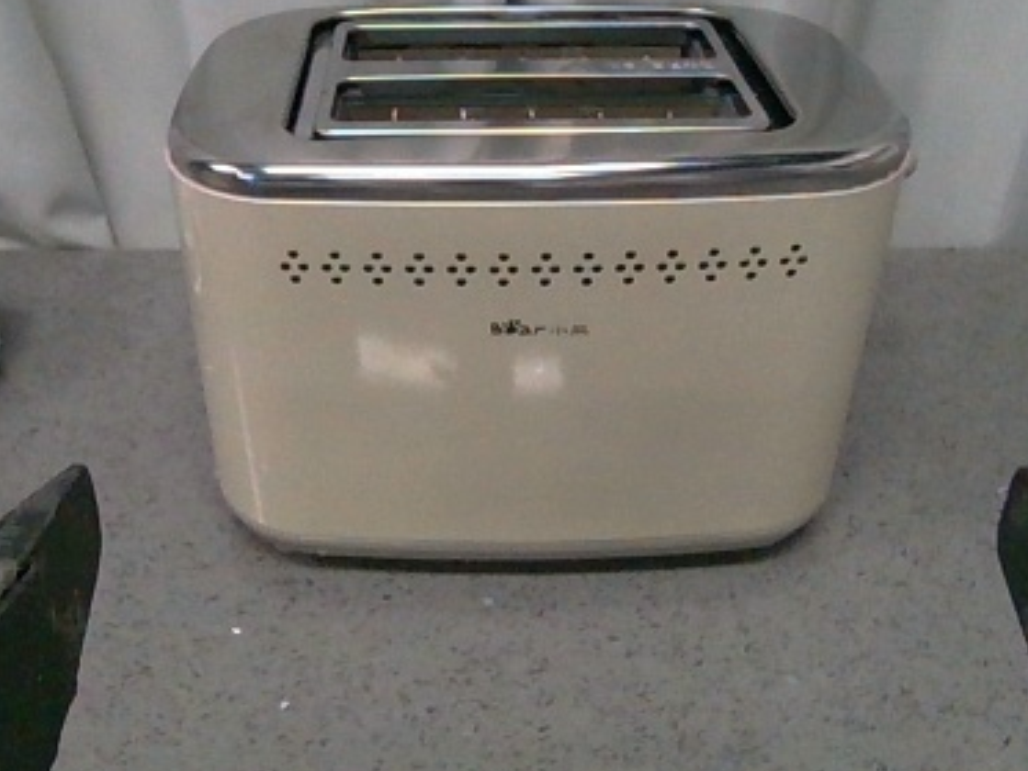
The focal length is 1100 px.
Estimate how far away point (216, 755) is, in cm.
36.5
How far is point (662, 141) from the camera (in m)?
0.348
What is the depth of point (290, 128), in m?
0.367
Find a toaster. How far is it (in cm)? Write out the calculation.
Position in the image: (536, 265)
Opposite edges: (188, 282), (875, 282)
Size in the image = 875 - 188 = 687 px
True size: about 23.3 cm
Depth = focal length * true size / size in the image = 1100 * 23.3 / 687 = 37.3 cm
